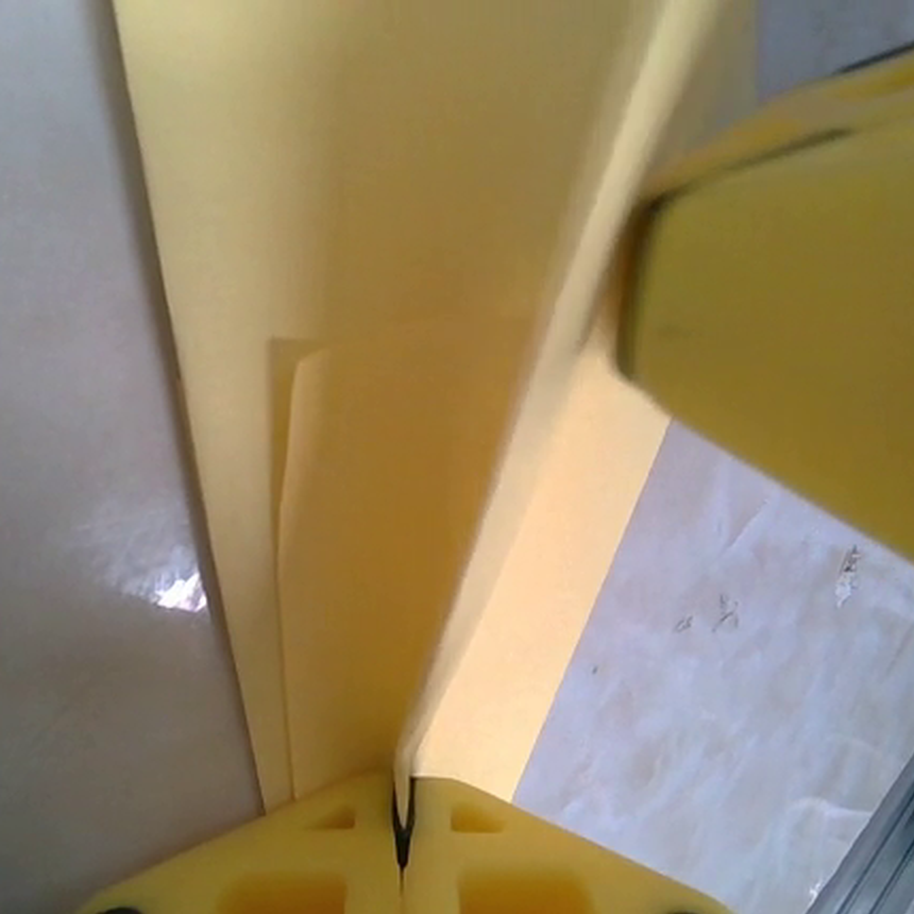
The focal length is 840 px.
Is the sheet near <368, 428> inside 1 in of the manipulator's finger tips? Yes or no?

no

